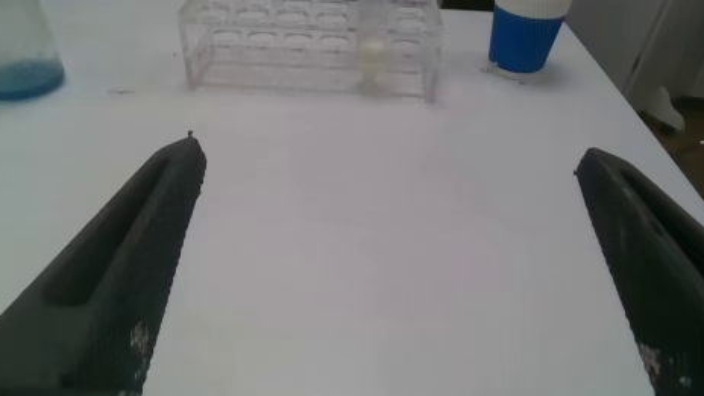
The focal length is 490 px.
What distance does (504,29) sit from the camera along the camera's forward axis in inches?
19.15

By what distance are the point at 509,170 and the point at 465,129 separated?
0.063 metres

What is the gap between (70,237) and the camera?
323 millimetres

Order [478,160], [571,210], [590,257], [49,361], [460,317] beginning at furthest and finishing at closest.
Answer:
1. [478,160]
2. [571,210]
3. [590,257]
4. [460,317]
5. [49,361]

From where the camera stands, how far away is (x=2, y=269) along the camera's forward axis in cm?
30.2

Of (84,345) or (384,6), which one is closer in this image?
(84,345)

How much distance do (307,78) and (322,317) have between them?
0.871 ft

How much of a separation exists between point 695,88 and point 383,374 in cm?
203.2

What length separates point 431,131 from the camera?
0.432 m

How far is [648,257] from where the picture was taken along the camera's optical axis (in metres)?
0.093

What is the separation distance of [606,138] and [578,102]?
6.1 centimetres

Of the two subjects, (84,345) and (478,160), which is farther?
(478,160)

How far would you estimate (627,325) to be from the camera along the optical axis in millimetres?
291

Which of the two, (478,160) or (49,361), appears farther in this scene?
(478,160)

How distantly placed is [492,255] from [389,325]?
0.294 ft

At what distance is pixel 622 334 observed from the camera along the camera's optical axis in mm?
287

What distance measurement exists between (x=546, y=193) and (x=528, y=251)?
6.7cm

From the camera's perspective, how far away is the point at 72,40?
0.536m

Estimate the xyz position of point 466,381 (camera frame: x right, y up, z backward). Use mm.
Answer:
(60, -97, -262)

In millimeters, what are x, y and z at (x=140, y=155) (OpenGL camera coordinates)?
(-168, 34, -387)

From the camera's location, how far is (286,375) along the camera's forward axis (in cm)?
26.1

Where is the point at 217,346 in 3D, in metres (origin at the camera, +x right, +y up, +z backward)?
(-0.073, -0.081, -0.271)

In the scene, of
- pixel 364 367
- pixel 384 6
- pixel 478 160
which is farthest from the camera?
pixel 384 6
